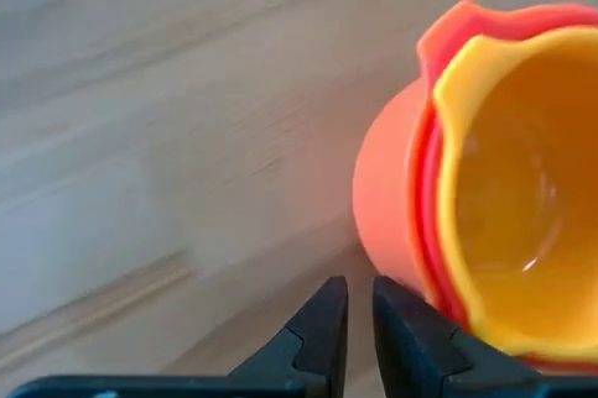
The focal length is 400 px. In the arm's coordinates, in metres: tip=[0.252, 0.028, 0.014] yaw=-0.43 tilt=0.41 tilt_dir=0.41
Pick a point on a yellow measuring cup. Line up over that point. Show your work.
Yellow measuring cup: pixel (554, 185)
Where the gripper would land: (334, 278)
Gap right in the picture ≈ 0.057 m
Gap up in the picture ≈ 0.030 m
Picture right, in the arm's axes = (cos(yaw), sin(yaw)) = (cos(-0.43), sin(-0.43)) = (0.909, -0.417)
Picture up, in the arm's axes = (-sin(yaw), cos(yaw)) = (0.417, 0.909)
Move = gap right * picture right + gap up * picture up = 0.057 * (0.909, -0.417) + 0.030 * (0.417, 0.909) = (0.064, 0.004) m
Goal = tip + move = (0.252, 0.028) + (0.064, 0.004) = (0.316, 0.032) m
Length of the move = sqrt(0.064^2 + 0.004^2) = 0.064 m
Already lined up (within 0.02 m)? 0.064 >= 0.02, so no
